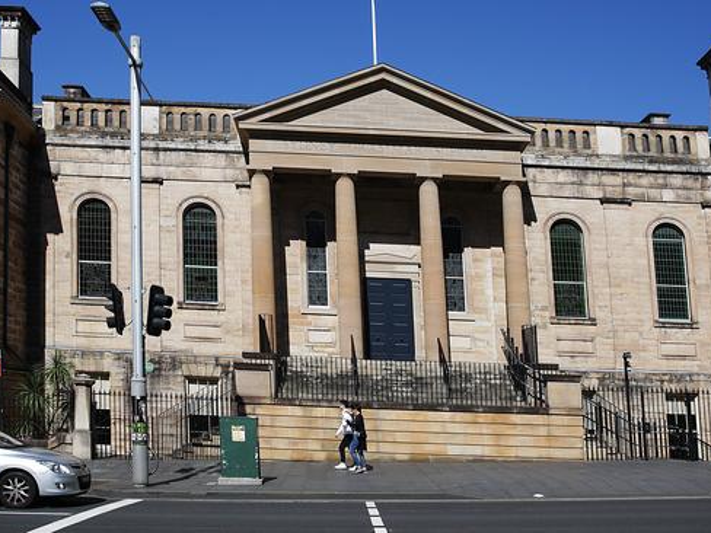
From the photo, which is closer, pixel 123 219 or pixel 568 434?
pixel 568 434

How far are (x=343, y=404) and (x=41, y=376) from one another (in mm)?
9615

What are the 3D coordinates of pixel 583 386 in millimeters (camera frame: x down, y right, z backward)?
(3629, 6883, -34061)

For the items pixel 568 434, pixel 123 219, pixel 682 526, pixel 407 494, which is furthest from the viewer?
pixel 123 219

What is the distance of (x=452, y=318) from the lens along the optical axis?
34.7 metres

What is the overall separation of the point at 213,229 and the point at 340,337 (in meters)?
5.65

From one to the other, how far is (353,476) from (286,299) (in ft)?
35.2

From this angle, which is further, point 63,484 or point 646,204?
point 646,204

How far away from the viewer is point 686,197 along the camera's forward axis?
3657cm

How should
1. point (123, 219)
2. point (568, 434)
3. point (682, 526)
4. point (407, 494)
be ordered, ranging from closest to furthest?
point (682, 526) < point (407, 494) < point (568, 434) < point (123, 219)

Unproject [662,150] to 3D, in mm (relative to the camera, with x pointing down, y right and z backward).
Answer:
(-3794, 10043, -36876)

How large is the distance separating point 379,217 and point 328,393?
804 centimetres

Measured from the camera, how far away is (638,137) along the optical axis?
3677 centimetres

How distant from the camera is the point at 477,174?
110ft

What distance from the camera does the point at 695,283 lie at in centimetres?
3594

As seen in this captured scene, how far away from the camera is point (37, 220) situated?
33162mm

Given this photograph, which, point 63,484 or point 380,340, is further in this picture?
point 380,340

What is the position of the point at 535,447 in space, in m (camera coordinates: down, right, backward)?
(4.52, 4.49, -28.16)

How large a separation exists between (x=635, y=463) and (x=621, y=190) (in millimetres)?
11436

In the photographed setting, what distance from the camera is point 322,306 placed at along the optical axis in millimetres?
34388

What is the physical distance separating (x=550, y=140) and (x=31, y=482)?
23.2 m

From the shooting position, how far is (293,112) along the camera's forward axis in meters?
32.9

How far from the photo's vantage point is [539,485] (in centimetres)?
2262
